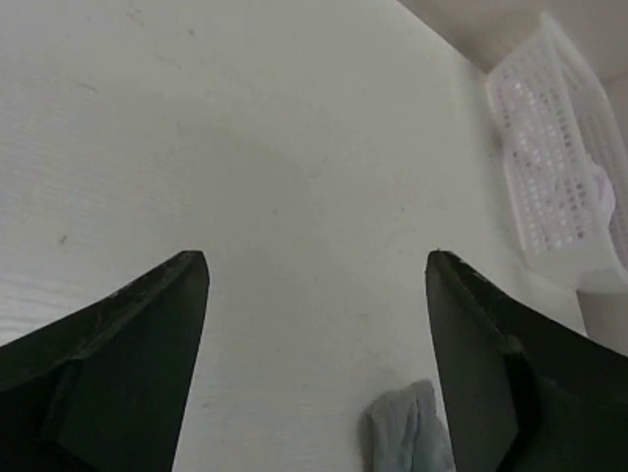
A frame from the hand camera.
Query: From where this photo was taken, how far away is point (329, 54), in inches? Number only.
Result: 20.3
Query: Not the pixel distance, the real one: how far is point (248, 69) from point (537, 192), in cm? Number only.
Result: 41.8
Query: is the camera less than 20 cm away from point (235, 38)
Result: Nope.
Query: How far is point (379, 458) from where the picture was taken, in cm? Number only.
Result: 40.8
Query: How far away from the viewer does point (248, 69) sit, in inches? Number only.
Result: 16.7
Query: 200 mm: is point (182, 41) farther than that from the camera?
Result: Yep.
